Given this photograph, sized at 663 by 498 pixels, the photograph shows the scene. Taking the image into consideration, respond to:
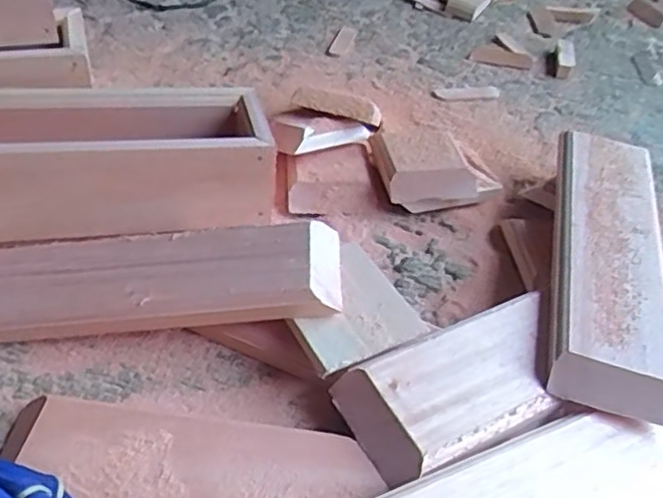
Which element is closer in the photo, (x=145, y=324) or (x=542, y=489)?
(x=542, y=489)

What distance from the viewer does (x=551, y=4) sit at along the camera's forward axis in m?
1.424

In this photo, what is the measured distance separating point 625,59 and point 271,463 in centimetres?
105.6

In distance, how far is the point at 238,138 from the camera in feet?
2.349

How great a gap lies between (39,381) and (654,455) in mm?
542

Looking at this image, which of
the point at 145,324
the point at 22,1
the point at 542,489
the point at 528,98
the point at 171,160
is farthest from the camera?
the point at 528,98

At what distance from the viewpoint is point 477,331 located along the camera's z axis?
0.616m

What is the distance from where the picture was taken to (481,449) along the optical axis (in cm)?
52.9

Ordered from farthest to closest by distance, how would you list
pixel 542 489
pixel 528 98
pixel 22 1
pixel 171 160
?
pixel 528 98
pixel 22 1
pixel 171 160
pixel 542 489

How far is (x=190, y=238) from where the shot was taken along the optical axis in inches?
26.00

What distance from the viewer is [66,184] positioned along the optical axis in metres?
0.698

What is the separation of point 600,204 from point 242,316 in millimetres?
411

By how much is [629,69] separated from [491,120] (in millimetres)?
370

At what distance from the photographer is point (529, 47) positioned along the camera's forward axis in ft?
4.021

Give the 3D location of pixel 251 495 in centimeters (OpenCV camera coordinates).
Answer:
(-6.2, 19.0, 50.7)

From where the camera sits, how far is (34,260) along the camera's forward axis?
660mm

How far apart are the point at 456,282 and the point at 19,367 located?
0.463 metres

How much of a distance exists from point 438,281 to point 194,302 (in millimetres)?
293

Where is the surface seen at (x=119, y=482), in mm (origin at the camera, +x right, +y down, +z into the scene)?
(-163, 180, 505)

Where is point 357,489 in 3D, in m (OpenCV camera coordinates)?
(0.020, 0.189, 0.518)

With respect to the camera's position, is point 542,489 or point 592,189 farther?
point 592,189

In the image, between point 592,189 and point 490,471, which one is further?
point 592,189

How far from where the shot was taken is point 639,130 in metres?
1.039
